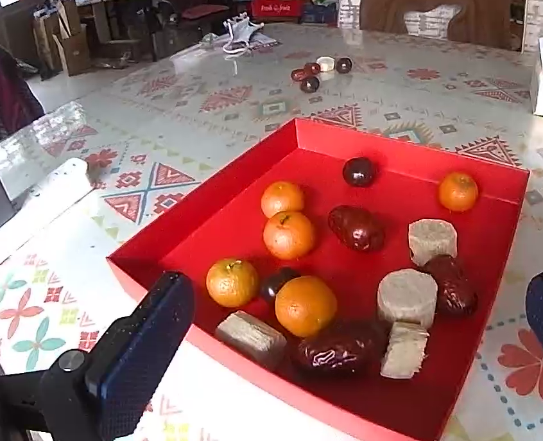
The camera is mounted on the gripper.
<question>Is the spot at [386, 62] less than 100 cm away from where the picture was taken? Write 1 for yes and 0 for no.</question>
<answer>1</answer>
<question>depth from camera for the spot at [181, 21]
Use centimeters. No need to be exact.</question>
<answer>Maybe 310 cm.</answer>
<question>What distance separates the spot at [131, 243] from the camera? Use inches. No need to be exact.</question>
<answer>I'd say 11 in.</answer>
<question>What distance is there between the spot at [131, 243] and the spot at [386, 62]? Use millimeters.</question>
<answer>About 516 mm.</answer>
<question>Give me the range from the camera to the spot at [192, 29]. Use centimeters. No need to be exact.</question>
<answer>It's about 319 cm away.</answer>
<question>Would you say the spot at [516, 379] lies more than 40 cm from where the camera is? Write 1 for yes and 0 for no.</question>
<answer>0</answer>
